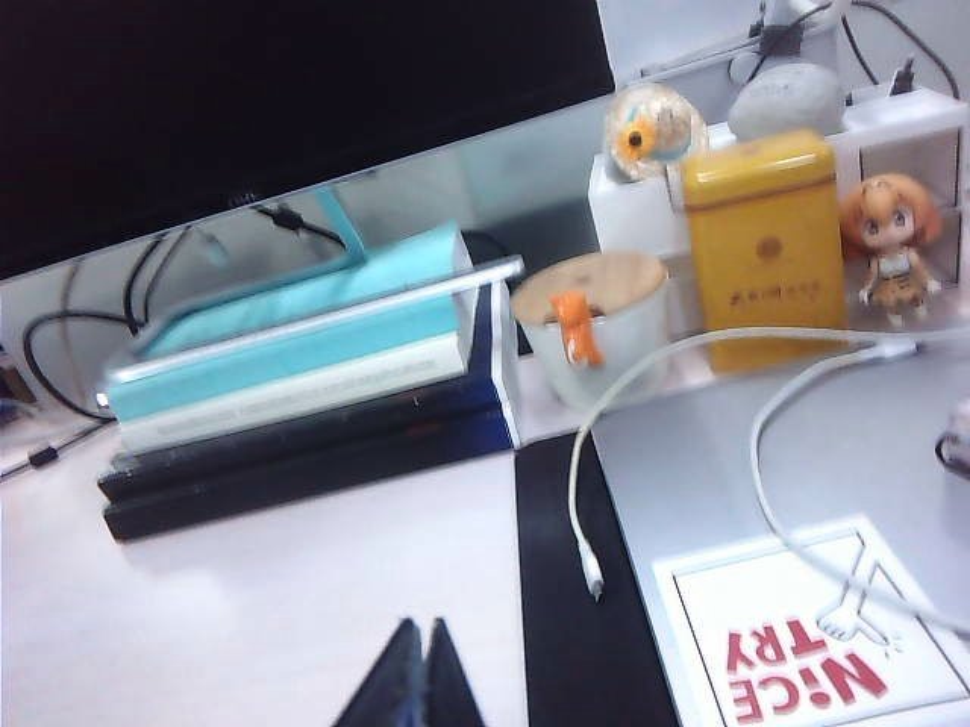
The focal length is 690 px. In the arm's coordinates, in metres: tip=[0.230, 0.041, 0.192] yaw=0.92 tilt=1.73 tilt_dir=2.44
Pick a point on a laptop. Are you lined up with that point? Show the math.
Laptop: pixel (819, 500)
Going straight down, the gripper lands: below the picture
Error right in the picture ≈ 0.117 m
Error up in the picture ≈ 0.195 m
Picture right, in the arm's axes = (cos(yaw), sin(yaw)) = (cos(0.92), sin(0.92)) = (0.606, 0.796)
Picture up, in the arm's axes = (-sin(yaw), cos(yaw)) = (-0.796, 0.606)
Move = error right · picture right + error up · picture up = 0.117 · (0.606, 0.796) + 0.195 · (-0.796, 0.606) = (-0.084, 0.211) m
Goal = tip + move = (0.230, 0.041) + (-0.084, 0.211) = (0.146, 0.252) m
Length of the move = √((-0.084)² + 0.211²) = 0.227 m
Lined up (within 0.02 m)? 0.227 ≥ 0.02, so no
